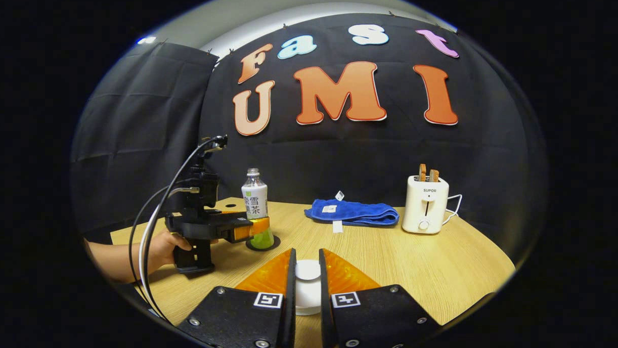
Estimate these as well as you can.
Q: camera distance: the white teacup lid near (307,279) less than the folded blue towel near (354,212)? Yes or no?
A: Yes
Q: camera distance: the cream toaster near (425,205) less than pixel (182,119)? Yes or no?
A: Yes
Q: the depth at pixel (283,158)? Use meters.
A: 0.715 meters
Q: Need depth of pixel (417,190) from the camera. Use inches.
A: 13.5 inches
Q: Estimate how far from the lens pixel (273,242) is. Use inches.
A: 14.6 inches
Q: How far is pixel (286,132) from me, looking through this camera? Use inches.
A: 27.0 inches
